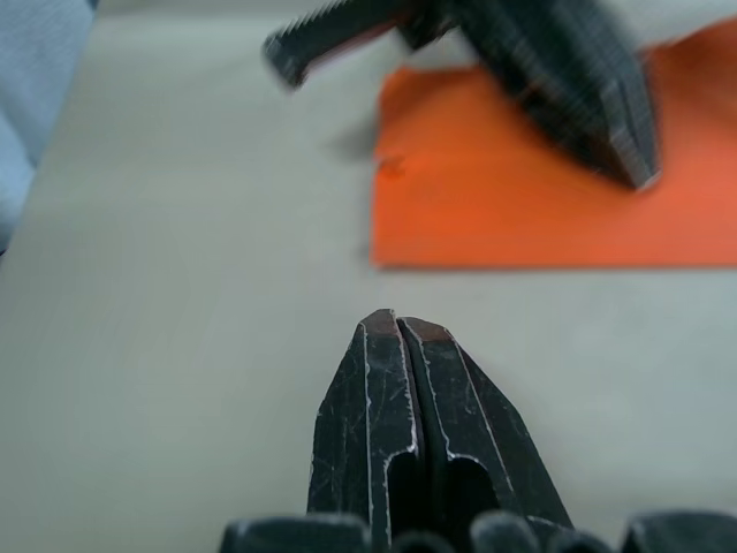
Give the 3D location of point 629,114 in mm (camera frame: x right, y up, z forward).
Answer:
(64, 39, 109)

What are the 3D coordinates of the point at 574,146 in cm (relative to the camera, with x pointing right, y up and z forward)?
(5.6, 3.5, 12.2)

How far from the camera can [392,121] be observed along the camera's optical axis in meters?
0.138

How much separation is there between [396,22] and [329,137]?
0.124 feet

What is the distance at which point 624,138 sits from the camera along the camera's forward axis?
0.110 metres

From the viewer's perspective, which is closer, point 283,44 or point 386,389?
point 386,389

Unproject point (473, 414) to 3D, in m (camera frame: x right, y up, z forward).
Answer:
(0.015, -0.020, 0.064)

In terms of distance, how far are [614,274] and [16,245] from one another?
0.166 m

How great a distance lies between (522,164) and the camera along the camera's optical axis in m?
0.125

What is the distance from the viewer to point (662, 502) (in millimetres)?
82

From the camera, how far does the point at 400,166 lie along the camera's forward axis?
0.129 m

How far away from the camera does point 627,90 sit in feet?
0.354

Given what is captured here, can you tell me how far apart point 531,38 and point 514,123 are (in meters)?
0.024

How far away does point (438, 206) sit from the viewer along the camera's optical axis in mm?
121

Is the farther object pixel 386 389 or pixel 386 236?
pixel 386 236

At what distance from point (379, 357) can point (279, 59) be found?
0.282ft

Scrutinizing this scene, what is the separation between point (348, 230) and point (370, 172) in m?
0.021

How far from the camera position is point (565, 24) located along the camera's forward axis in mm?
108

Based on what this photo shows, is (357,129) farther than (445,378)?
Yes

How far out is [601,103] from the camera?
0.352ft
